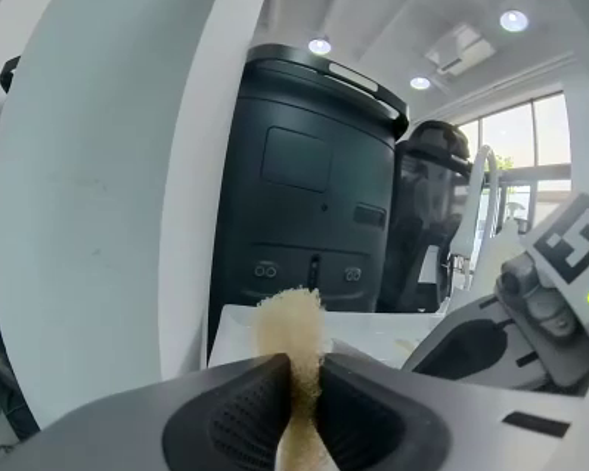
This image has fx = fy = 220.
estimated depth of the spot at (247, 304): 47 cm
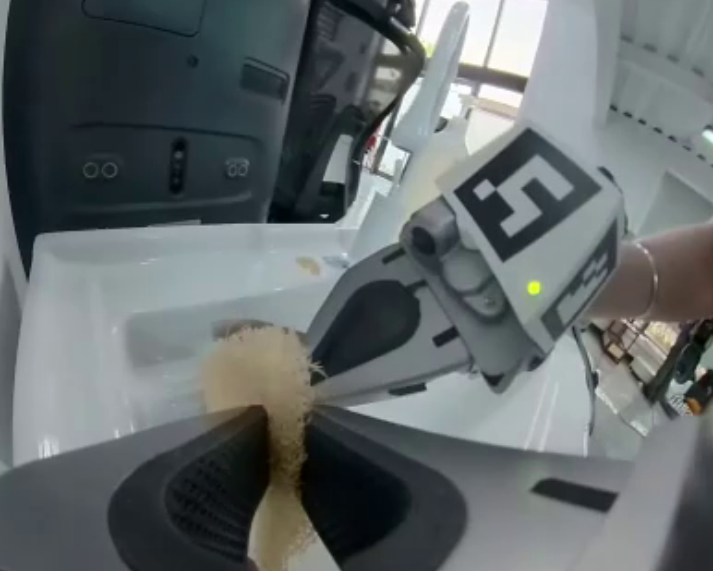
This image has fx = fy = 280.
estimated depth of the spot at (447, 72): 20 cm
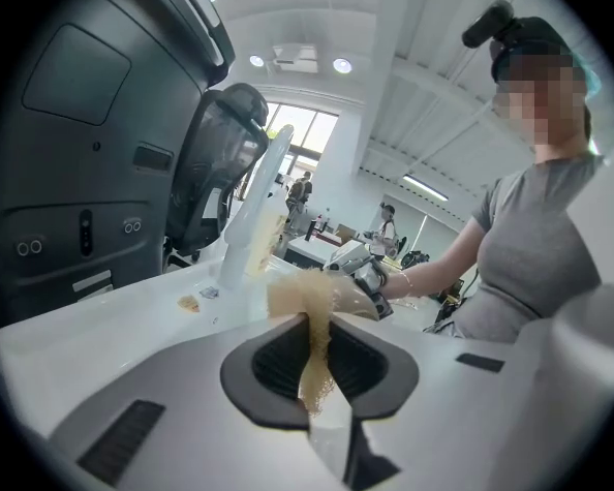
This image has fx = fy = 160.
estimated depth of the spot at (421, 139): 192 cm
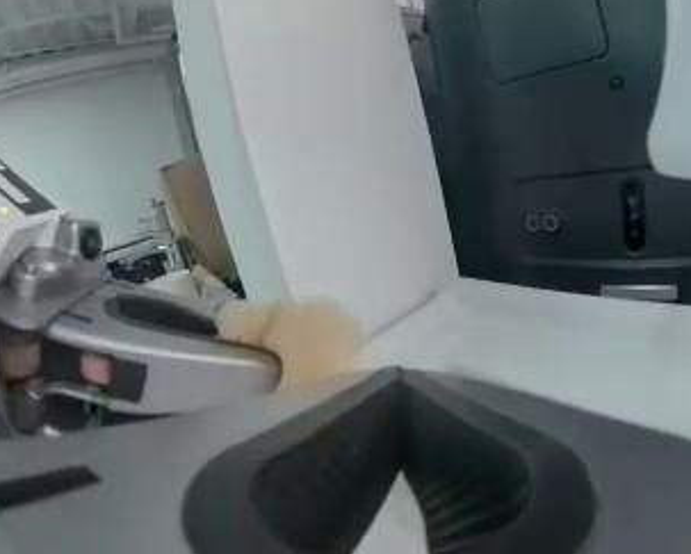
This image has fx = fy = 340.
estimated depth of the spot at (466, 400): 9 cm
